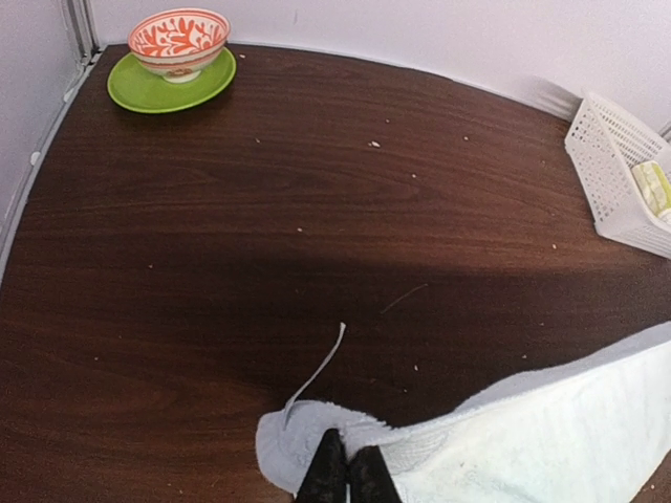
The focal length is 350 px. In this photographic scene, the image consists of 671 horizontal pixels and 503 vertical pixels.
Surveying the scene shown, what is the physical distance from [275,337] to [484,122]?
415 millimetres

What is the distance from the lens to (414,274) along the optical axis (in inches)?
12.39

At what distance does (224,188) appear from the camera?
0.997 ft

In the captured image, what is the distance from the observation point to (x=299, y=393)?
0.246 metres

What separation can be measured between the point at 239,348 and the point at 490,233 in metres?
0.279

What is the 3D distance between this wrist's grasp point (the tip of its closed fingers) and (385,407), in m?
0.177

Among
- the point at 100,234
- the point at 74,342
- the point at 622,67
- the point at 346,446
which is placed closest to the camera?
the point at 346,446

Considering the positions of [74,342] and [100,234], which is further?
[100,234]

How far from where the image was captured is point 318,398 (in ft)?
0.813

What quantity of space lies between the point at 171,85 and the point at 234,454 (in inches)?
14.88

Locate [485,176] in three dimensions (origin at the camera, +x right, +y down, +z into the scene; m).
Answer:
(0.174, -0.105, 0.401)

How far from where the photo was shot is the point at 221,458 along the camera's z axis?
21.2 cm

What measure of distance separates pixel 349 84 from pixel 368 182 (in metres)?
0.164

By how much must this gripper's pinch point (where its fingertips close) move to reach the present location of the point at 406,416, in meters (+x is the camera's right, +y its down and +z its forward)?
(0.048, 0.069, 0.164)

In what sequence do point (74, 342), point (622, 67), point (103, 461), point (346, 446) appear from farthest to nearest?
point (622, 67)
point (74, 342)
point (103, 461)
point (346, 446)

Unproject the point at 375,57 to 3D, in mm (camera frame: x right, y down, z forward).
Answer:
(48, -309, 471)

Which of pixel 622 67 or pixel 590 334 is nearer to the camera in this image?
pixel 590 334

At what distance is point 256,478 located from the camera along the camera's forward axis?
0.694ft

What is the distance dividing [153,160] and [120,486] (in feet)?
0.929

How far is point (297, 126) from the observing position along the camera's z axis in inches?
14.09

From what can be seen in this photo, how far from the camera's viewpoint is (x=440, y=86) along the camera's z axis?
46.8 centimetres

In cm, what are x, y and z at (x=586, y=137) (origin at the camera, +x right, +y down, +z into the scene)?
(37.4, -19.1, 43.4)

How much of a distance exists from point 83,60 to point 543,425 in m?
0.726

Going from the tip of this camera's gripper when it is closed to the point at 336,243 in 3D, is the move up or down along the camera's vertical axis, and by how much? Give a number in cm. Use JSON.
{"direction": "up", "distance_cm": 6.9}

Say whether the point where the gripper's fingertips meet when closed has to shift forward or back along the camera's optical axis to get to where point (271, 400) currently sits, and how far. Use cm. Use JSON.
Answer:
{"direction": "forward", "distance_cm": 14.6}

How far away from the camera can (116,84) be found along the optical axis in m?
0.309

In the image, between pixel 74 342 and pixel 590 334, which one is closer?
pixel 74 342
